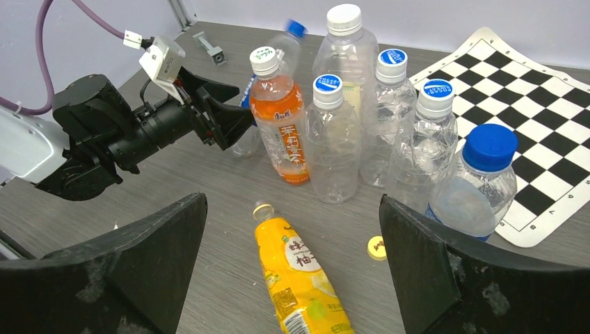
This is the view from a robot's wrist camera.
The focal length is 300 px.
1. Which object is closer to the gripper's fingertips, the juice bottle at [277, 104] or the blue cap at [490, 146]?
The blue cap
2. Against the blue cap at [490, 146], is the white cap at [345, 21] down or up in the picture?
Up
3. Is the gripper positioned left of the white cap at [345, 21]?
Yes
